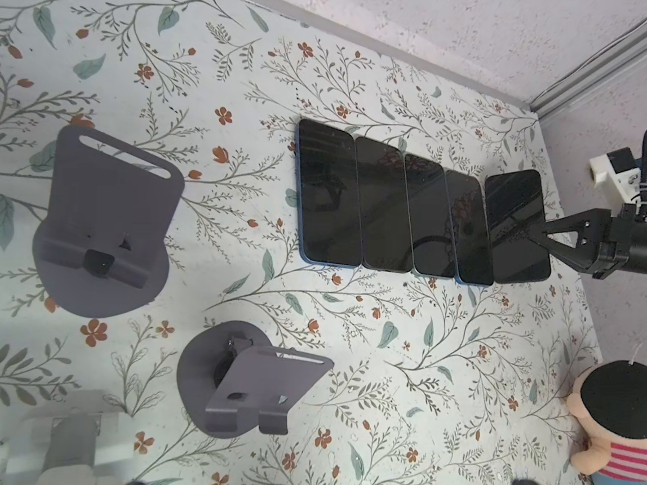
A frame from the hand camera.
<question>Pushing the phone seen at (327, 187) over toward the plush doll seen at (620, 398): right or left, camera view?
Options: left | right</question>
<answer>right</answer>
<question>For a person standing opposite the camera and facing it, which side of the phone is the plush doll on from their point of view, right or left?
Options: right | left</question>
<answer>left</answer>
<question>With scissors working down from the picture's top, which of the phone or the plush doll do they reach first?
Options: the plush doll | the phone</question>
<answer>the phone</answer>
